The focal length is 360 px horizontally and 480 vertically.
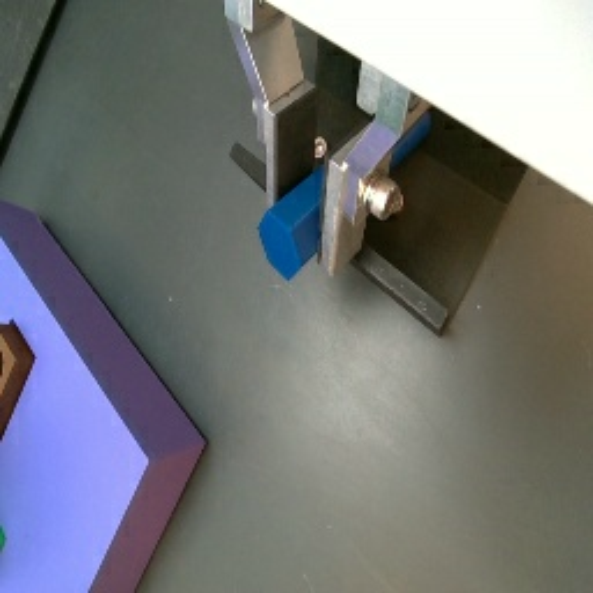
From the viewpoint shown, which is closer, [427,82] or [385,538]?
[427,82]

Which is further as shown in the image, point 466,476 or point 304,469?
point 304,469

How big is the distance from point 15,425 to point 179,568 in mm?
123

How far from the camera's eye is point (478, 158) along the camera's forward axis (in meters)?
0.173

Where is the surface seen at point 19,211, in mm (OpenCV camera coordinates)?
(-222, -54, 295)

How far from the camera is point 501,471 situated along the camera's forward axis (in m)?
0.170

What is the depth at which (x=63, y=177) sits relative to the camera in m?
0.313

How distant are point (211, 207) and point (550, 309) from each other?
0.200 meters

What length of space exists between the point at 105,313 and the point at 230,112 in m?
0.142

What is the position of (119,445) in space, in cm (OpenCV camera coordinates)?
(-9.0, 5.8, 19.1)

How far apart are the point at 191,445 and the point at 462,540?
0.492ft

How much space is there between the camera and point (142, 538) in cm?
21.4

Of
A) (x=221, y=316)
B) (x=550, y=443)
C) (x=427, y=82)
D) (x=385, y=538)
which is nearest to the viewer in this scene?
(x=427, y=82)

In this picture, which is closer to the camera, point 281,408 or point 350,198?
point 350,198

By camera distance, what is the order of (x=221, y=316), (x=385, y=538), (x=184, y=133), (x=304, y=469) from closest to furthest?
(x=385, y=538) < (x=304, y=469) < (x=221, y=316) < (x=184, y=133)

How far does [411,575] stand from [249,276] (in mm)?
153

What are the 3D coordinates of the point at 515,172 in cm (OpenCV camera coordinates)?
(10.4, -4.4, 16.5)

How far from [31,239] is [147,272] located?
0.095 m

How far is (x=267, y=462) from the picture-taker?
21.5 centimetres

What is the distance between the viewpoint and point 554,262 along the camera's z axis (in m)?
0.170

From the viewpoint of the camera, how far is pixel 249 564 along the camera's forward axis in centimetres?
21.3

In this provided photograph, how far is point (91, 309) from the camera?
25.6 centimetres

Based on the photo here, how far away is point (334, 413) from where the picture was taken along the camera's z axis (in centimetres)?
20.3
